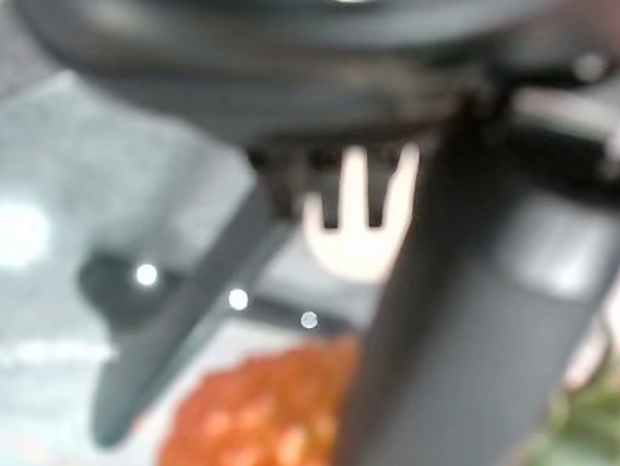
Query: In terms of distance to the camera, which is greater: the spot at pixel column 385, row 127 or the spot at pixel column 61, row 304?
Result: the spot at pixel column 61, row 304
Query: Give the depth of the spot at pixel column 432, row 184 relative to the camera. Use centimeters.
Result: 6.6 cm
Query: how far is it the spot at pixel column 432, row 184 to the spot at pixel column 203, row 413
Use centimeters.
Result: 12.6 cm
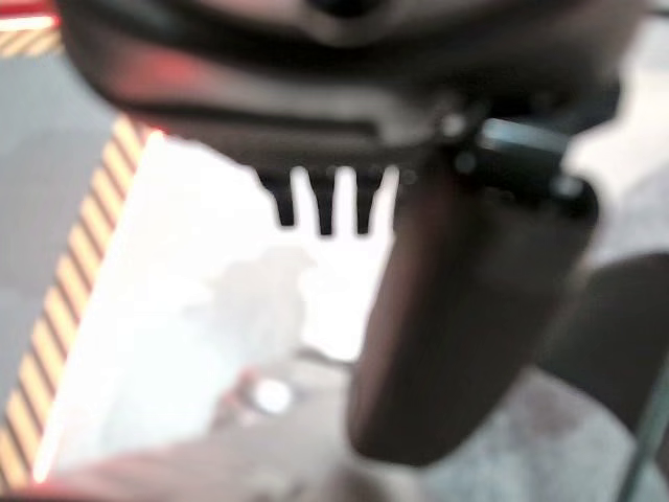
Query: In terms of distance to the camera, which is greater: the spot at pixel column 584, row 152 or the spot at pixel column 278, row 85?
Result: the spot at pixel column 584, row 152
Query: Give the depth of the spot at pixel column 115, row 67 relative to the camera. Use centimeters.
Result: 4.3 cm
Query: how far is it the spot at pixel column 584, row 152 to the spot at pixel column 398, row 267
Use centimeters.
Result: 65.1 cm
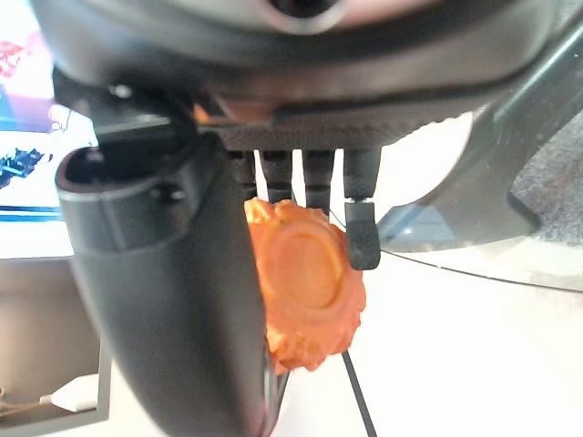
Query: In terms of distance to the camera, which is greater: the spot at pixel column 553, row 281 or the spot at pixel column 319, row 291?
Result: the spot at pixel column 553, row 281
Query: Give the depth of the spot at pixel column 292, row 299 relative to the camera. Use centimeters.
Result: 10.2 cm
Query: how far is it the spot at pixel column 553, row 281 to the spot at pixel column 319, row 291
Use centimeters.
Result: 55.1 cm
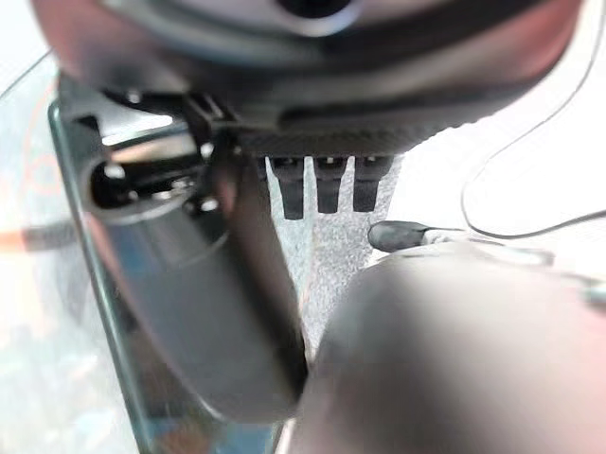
Query: In terms of distance to the camera, which is greater: the spot at pixel column 212, row 356 or the spot at pixel column 421, row 269?
Result: the spot at pixel column 421, row 269
Query: Give the depth of the spot at pixel column 215, row 27 relative to the camera. Use centimeters.
Result: 4.1 cm
Query: how far is it the spot at pixel column 279, row 270 to the spot at pixel column 212, row 356
Use centimeters.
Result: 2.4 cm
